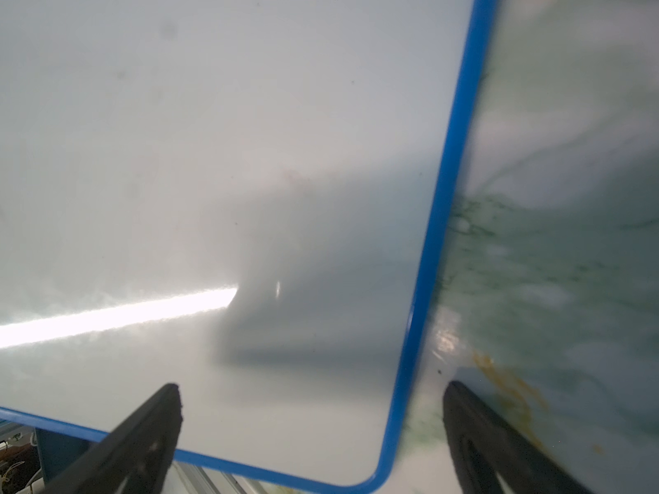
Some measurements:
Follow the gripper's pointing line: does it get within 2 in of the whiteboard at (170, 173)?
Answer:
No.
Camera distance of the whiteboard at (170, 173) (inches)?
Answer:
~4.0 in.
